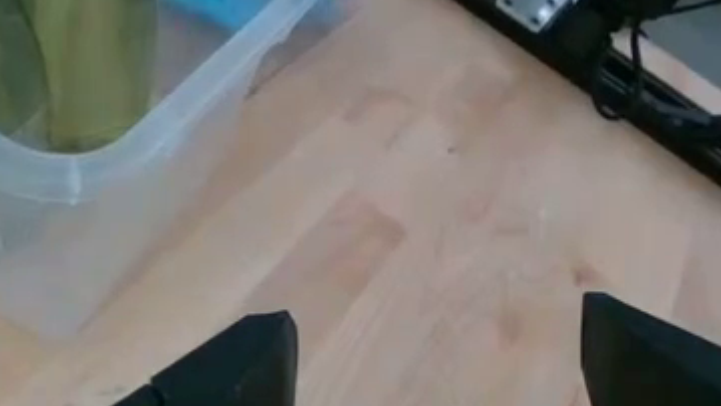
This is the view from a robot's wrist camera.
Operator: Need depth of the surface at column 55, row 226 from the camera. Tell me briefly.
Robot: Around 23.9 cm.
Operator: I want the one farther from the camera, the surface at column 647, row 127 or the surface at column 507, row 346. Tell me briefly.
Robot: The surface at column 647, row 127, I'd say.
Operator: Tell which is farther away: the surface at column 215, row 91 or the surface at column 603, row 65. Tell me briefly.
Robot: Probably the surface at column 603, row 65.
Operator: What's the range from the camera to the surface at column 529, row 139? Tell me briefly.
Robot: Roughly 53.3 cm.
Operator: Estimate the distance from the camera to the surface at column 444, row 119. Answer in a sentence.
Robot: The camera is 51.0 cm from the surface at column 444, row 119.
Operator: How far are the surface at column 55, row 226 and the surface at column 647, row 127 from each other? Tell me briefly.
Robot: Somewhere around 52.8 cm.
Operator: What's the 3D distance the surface at column 507, row 346 to the surface at column 444, row 119? Tell me briefly.
Robot: Around 19.3 cm.
